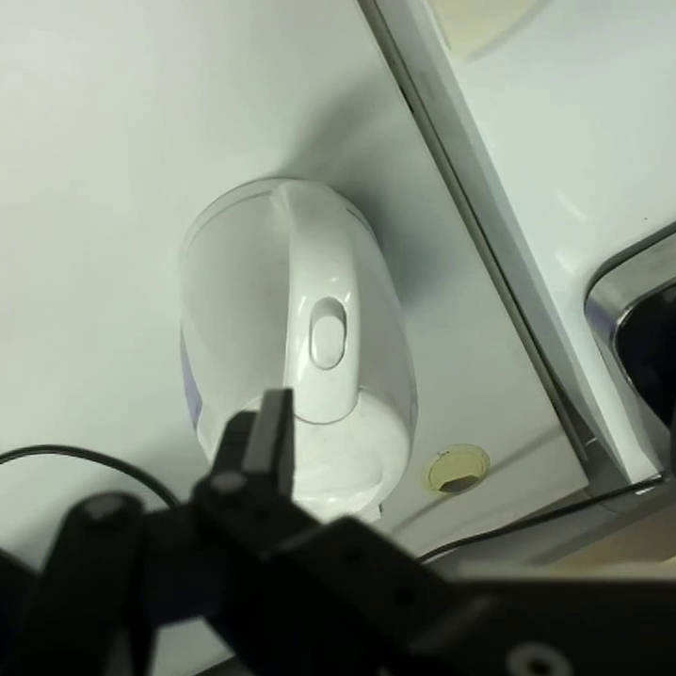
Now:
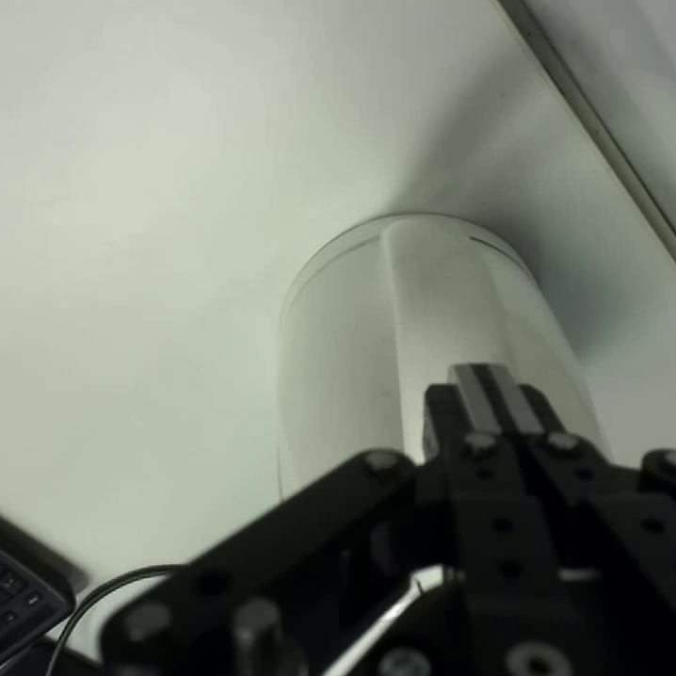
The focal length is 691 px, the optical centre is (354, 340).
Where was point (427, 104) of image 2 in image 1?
[316, 99]
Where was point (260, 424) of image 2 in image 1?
[152, 330]
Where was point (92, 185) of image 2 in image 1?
[42, 115]
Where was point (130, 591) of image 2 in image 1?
[14, 466]
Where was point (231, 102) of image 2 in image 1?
[167, 71]
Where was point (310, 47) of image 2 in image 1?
[235, 42]
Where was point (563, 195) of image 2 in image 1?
[405, 182]
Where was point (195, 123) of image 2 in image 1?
[136, 82]
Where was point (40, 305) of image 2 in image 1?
out of view
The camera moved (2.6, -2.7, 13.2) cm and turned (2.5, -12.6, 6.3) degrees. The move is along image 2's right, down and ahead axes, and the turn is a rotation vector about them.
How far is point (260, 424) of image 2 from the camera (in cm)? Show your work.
Match in image 1: (152, 330)
Lens distortion: small
With the camera's turn undone = (152, 330) rotated by (-2.5, 12.6, -6.3) degrees = (311, 373)
Disparity in x = 311 - 260 = 51 px
Pixels from centre = 311 - 354 = -43 px
Depth = (focal length × move right - pixels from centre × move ahead) / disparity = (691 × 2.6 - (-43) × 13.2) / 51 = (1796.6 - (-567.6)) / 51 = 2364.2 / 51 = 46.4 cm
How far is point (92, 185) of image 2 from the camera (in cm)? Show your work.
Match in image 1: (42, 115)
Lens distortion: small
With the camera's turn undone = (42, 115) rotated by (-2.5, 12.6, -6.3) degrees = (194, 187)
Disparity in x = 194 - 92 = 102 px
Pixels from centre = 194 - 354 = -160 px
Depth = (focal length × move right - pixels from centre × move ahead) / disparity = (691 × 2.6 - (-160) × 13.2) / 102 = (1796.6 - (-2112)) / 102 = 3908.6 / 102 = 38.3 cm
